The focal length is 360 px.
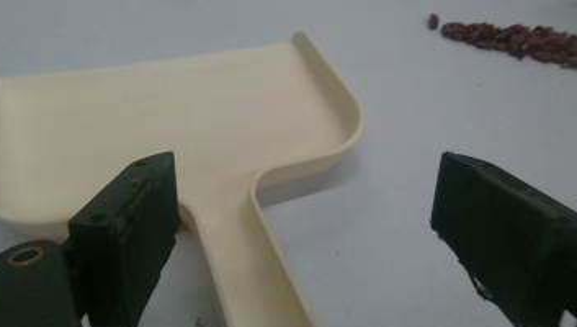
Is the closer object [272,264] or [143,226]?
[143,226]

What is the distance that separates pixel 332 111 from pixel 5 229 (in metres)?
0.161

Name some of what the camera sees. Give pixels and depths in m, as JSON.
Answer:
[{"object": "dustpan", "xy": [170, 128], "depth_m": 0.178}]

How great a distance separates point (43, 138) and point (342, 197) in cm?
14.5

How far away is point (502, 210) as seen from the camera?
0.248ft

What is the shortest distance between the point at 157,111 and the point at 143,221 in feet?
0.405

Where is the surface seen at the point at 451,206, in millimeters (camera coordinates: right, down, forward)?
(41, 11, 90)

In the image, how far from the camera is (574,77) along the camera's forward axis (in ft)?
0.909

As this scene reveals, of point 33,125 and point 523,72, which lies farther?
point 523,72

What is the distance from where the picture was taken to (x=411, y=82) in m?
0.239

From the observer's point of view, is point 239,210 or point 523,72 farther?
point 523,72

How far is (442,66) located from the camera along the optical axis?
0.257 m

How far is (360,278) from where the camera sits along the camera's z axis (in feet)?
0.489

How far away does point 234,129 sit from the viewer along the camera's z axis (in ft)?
0.608

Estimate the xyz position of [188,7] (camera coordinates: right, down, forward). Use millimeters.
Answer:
(-71, -111, 250)

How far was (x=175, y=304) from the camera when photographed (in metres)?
0.129

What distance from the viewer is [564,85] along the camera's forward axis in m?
0.268

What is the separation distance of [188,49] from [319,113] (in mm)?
92
